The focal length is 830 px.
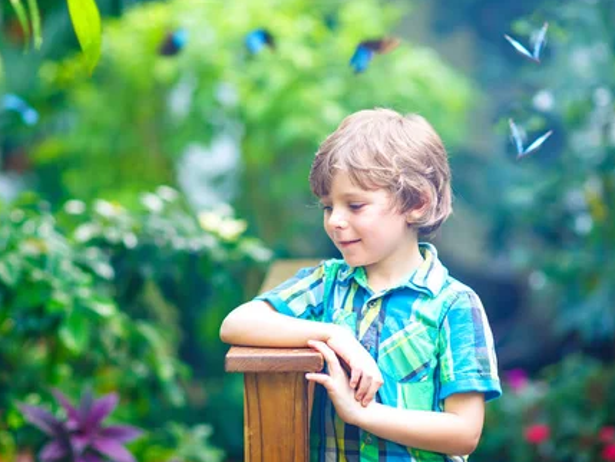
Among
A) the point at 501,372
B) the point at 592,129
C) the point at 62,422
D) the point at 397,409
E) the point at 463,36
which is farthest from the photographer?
the point at 463,36

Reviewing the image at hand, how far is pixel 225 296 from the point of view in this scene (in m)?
3.00

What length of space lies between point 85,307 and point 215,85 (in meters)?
1.81

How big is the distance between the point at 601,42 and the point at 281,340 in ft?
8.07

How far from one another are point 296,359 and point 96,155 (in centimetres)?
287

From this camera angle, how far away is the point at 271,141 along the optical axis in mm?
3828

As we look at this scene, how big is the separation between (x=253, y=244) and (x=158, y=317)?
32.8 inches

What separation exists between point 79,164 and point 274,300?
2847mm

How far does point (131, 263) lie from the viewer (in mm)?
2560

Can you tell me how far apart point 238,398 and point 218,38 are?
1.65 m

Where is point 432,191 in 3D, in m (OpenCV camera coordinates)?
(0.22, -0.07, 1.49)

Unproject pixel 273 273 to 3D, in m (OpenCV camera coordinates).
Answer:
(-0.09, 0.10, 2.04)

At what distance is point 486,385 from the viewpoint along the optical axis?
4.50ft

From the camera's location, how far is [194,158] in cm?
451

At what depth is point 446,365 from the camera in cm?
142

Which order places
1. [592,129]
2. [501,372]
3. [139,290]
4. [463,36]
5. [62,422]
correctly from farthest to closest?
1. [463,36]
2. [501,372]
3. [592,129]
4. [139,290]
5. [62,422]

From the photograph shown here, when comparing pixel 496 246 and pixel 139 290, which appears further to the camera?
pixel 496 246

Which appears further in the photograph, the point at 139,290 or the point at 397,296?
the point at 139,290

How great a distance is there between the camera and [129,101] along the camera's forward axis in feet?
13.2

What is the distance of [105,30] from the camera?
4035 millimetres

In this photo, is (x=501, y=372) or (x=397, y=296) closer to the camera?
(x=397, y=296)

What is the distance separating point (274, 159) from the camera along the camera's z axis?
3.98 metres

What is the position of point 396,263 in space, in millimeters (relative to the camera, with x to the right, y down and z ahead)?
(161, 59, 1508)
